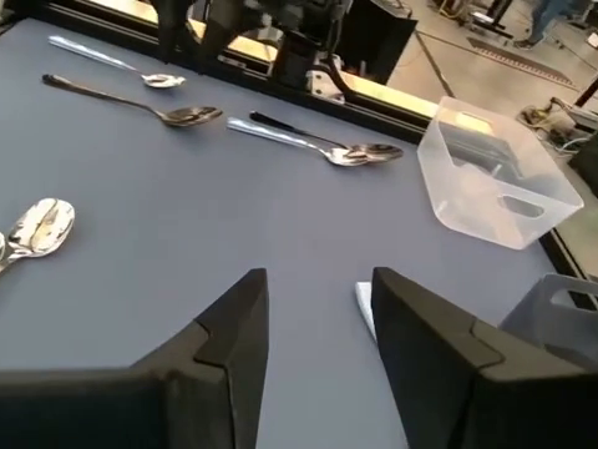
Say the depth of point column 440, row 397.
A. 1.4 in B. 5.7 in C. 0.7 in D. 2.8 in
D.
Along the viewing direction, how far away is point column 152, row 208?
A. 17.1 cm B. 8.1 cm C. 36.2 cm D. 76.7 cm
C.
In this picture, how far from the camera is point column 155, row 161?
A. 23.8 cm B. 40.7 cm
B.
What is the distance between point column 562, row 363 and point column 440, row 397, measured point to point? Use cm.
1.9 cm
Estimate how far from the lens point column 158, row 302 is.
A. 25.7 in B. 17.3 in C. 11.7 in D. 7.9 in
C.
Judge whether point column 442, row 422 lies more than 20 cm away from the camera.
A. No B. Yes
A.
